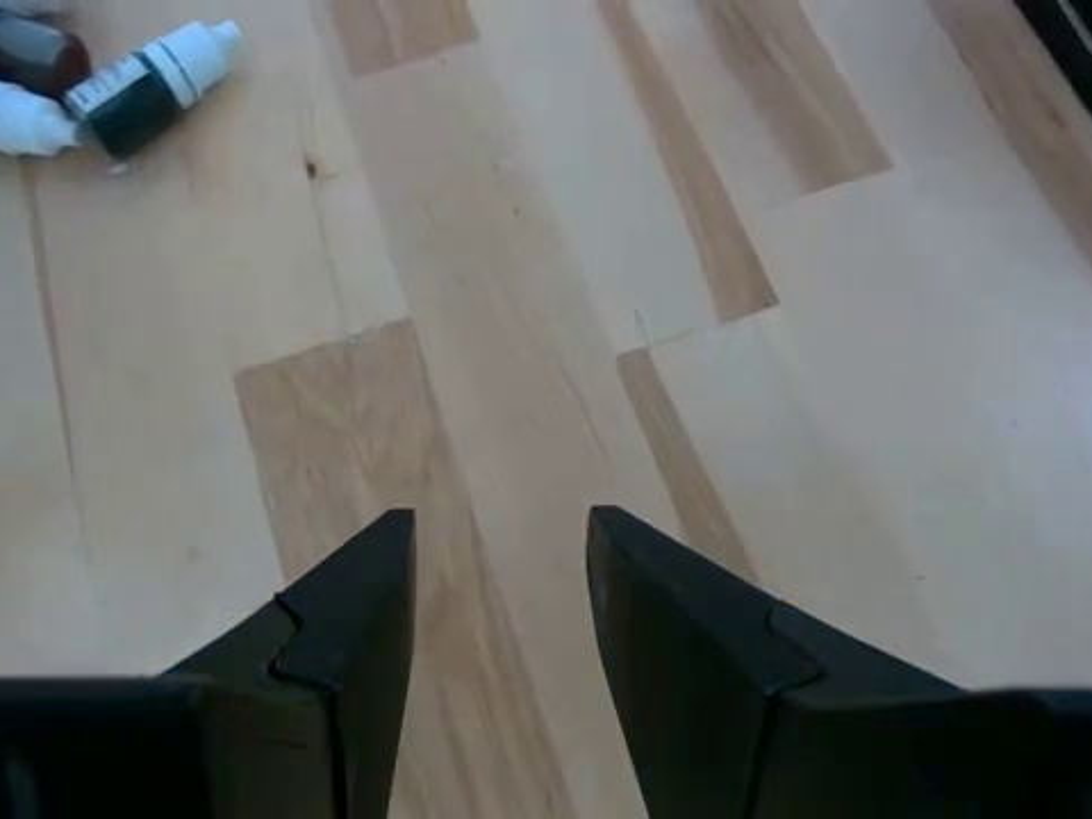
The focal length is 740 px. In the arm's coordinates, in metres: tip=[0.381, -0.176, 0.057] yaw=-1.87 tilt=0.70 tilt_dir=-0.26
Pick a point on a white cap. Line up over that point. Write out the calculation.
White cap: pixel (21, 123)
Spot straight below the gripper: (494, 593)
Error right in the picture: about -0.120 m
Error up in the picture: about 0.118 m
Picture right, in the arm's axes = (cos(yaw), sin(yaw)) = (cos(-1.87), sin(-1.87)) = (-0.295, -0.956)
Picture up, in the arm's axes = (-sin(yaw), cos(yaw)) = (0.956, -0.295)
Move = error right * picture right + error up * picture up = -0.120 * (-0.295, -0.956) + 0.118 * (0.956, -0.295) = (0.148, 0.080) m
Goal = tip + move = (0.381, -0.176) + (0.148, 0.080) = (0.529, -0.096) m
Length of the move = sqrt(0.148^2 + 0.080^2) = 0.168 m
Already lined up (within 0.02 m)? 0.168 >= 0.02, so no
